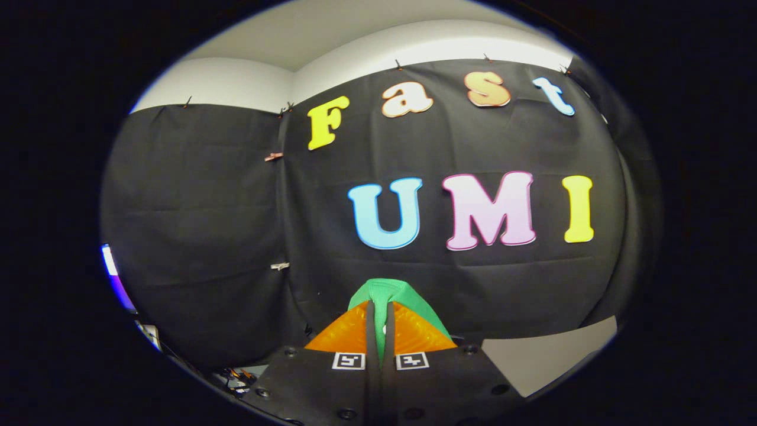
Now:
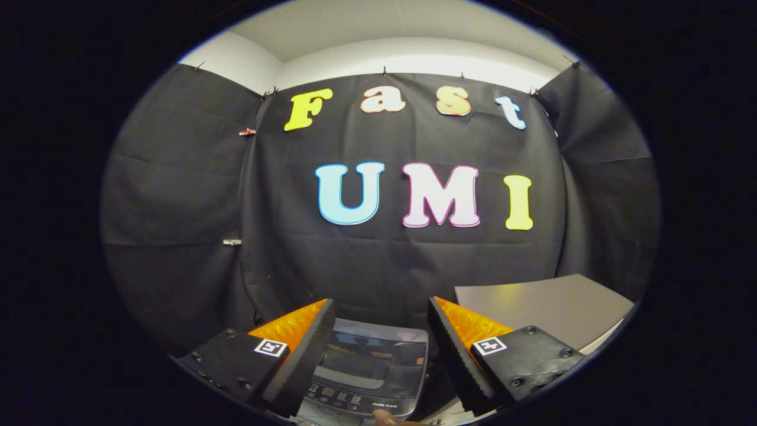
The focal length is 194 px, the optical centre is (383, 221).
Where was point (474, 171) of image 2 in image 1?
[527, 177]
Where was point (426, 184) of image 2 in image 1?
[471, 200]
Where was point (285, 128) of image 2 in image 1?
[309, 147]
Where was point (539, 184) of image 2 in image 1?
[599, 185]
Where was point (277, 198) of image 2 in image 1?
[316, 222]
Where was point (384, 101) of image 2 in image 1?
[407, 101]
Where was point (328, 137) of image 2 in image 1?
[355, 152]
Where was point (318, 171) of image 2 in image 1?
[351, 194]
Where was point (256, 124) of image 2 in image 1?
[281, 146]
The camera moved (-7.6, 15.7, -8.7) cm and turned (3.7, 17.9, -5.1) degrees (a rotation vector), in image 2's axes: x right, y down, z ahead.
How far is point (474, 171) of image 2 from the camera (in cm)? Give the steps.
Same point in image 1: (527, 177)
Lens distortion: too large to triangulate
Depth by eye ≈ 80.8 cm
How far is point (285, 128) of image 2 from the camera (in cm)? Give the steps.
Same point in image 1: (309, 147)
Lens distortion: too large to triangulate
Depth by eye ≈ 91.7 cm
